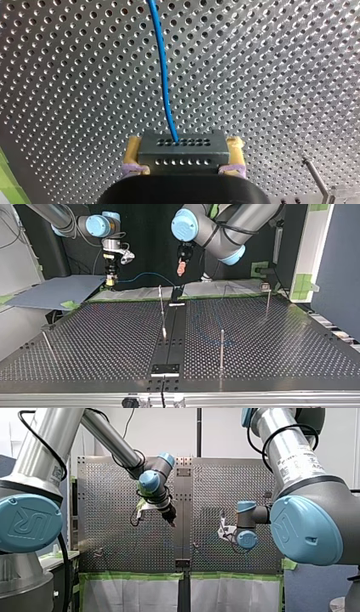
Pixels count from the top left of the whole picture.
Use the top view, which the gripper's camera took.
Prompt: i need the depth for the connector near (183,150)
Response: Somewhere near 11.0 centimeters.

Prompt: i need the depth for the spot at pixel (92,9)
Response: Somewhere near 32.3 centimeters.

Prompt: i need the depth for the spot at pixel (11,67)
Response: Somewhere near 36.8 centimeters.

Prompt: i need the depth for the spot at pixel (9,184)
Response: Somewhere near 50.2 centimeters.

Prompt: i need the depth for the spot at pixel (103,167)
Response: Somewhere near 47.8 centimeters.

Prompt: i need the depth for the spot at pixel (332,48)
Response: Somewhere near 35.5 centimeters.

